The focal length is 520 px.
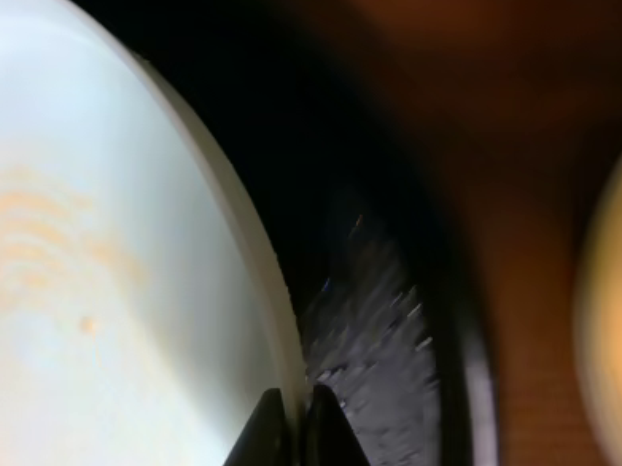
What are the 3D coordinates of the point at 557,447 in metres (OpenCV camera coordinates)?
(0.081, 0.071, 0.170)

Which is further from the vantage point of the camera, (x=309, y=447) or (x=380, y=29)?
(x=380, y=29)

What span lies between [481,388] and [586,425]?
3.6 cm

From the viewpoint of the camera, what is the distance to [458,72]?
0.174 m

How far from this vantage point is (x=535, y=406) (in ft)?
0.560

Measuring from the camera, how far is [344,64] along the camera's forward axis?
178 millimetres

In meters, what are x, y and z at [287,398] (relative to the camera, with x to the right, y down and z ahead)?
(-0.004, 0.028, 0.088)

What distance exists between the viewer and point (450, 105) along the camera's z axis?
0.573ft

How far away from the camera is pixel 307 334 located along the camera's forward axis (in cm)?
17.6

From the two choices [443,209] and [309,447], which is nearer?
[309,447]

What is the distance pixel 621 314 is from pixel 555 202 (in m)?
0.040

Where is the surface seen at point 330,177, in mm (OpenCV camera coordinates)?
(6, -19, 177)

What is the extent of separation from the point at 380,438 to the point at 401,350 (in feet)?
0.101

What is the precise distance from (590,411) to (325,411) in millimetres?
128

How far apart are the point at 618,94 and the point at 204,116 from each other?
13.7 centimetres

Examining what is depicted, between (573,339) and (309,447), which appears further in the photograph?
(573,339)

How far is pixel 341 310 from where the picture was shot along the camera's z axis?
0.175m

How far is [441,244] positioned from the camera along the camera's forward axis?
0.173 meters

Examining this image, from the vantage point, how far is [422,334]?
173 millimetres

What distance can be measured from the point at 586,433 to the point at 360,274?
90 mm

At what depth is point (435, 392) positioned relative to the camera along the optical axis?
6.77 inches
